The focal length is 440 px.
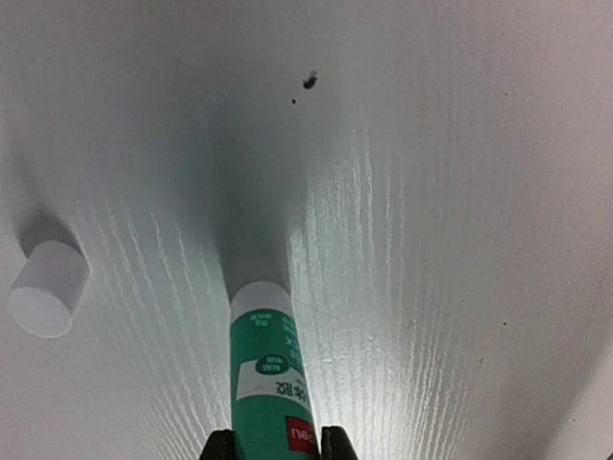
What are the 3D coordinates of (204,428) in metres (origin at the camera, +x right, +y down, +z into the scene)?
(-0.043, 0.085, 0.170)

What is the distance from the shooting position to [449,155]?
4.47 inches

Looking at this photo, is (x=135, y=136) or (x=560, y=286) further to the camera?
(x=560, y=286)

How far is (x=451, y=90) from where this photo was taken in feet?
0.340

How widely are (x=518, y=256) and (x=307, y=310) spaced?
7.4 centimetres

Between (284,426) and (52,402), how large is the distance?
12.4 centimetres

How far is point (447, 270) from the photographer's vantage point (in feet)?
0.447

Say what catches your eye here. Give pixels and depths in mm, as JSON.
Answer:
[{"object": "green-and-white glue stick", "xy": [264, 380], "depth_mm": 98}]

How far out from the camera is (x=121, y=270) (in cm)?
12.0

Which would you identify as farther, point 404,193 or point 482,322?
point 482,322

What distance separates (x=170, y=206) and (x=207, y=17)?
0.163ft

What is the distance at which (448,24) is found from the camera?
3.70 inches

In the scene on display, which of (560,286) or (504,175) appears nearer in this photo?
(504,175)

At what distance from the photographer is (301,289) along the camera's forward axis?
13.2 centimetres

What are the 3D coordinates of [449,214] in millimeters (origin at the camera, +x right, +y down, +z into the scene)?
(42, -5, 124)

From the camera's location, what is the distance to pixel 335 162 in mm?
110

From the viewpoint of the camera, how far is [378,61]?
9.8 centimetres

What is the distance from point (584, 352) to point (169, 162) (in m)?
0.205
